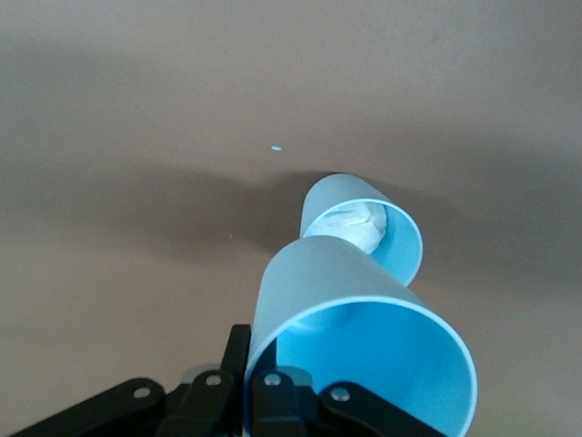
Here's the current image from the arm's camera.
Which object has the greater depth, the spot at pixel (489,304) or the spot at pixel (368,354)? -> the spot at pixel (489,304)
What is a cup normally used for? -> Holding drinks.
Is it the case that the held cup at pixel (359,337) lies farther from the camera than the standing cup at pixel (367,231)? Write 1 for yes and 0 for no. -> 0
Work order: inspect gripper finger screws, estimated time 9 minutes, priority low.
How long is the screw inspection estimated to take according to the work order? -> It is estimated to take 9 minutes.
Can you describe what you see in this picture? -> A light blue cup is between black gripper fingers, in front of another light blue cup with something white and crumpled inside, over a plain greyish-brown surface.
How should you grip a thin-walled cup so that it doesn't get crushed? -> Gently, with light pressure.
